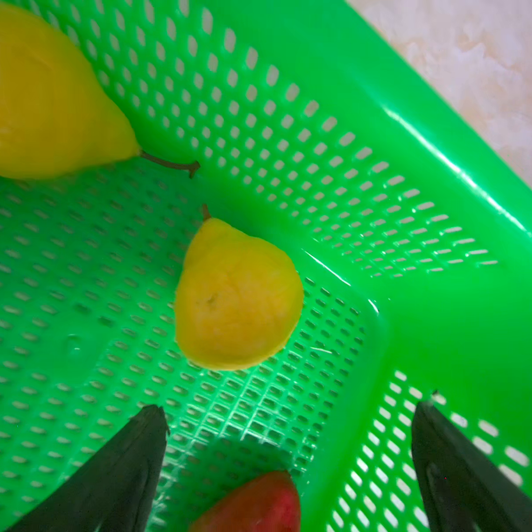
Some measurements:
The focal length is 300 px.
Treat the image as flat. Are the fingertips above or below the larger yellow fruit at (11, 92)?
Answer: below
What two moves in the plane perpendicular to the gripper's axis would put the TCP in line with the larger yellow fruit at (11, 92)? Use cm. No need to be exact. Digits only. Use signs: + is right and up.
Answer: (-8, 9)
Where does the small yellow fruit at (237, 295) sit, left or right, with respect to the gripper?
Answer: left
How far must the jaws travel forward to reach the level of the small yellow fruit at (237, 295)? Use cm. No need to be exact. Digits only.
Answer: 3
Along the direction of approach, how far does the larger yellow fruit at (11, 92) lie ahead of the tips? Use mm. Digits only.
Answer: 43
